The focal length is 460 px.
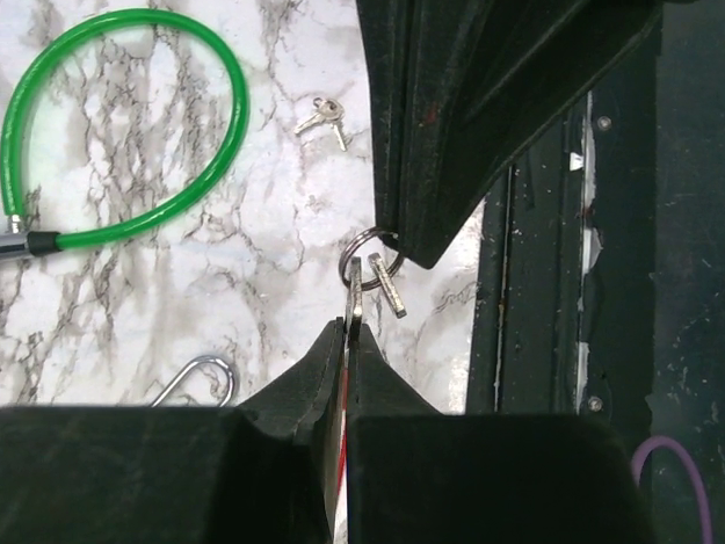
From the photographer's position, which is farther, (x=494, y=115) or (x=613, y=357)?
(x=613, y=357)

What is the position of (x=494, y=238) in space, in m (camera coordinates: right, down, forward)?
(0.112, -0.029, 0.385)

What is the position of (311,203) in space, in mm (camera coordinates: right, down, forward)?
(-43, -58, 385)

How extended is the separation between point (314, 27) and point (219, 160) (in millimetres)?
150

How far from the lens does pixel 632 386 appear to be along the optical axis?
1.198 ft

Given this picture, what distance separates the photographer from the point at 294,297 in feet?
1.23

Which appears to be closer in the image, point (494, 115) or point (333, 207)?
point (494, 115)

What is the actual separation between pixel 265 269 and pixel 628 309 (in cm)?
30.5

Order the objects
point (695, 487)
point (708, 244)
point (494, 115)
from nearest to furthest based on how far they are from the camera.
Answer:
1. point (494, 115)
2. point (695, 487)
3. point (708, 244)

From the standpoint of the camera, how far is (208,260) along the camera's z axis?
14.90 inches

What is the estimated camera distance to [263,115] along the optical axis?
0.40m

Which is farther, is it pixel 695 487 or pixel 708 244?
pixel 708 244

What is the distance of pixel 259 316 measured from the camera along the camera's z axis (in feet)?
1.22

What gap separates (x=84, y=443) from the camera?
0.104 feet

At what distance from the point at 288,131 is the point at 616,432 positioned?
1.212 ft

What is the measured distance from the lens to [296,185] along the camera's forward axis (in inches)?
15.25

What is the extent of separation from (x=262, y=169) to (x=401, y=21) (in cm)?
32.0

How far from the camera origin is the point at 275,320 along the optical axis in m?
0.37

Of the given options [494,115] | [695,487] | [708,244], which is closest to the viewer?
[494,115]

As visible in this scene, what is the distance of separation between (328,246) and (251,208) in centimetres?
7.3

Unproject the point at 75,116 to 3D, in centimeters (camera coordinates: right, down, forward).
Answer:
(-24.8, -13.5, 39.4)

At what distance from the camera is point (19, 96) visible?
0.38 meters

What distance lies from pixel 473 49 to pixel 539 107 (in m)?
0.04
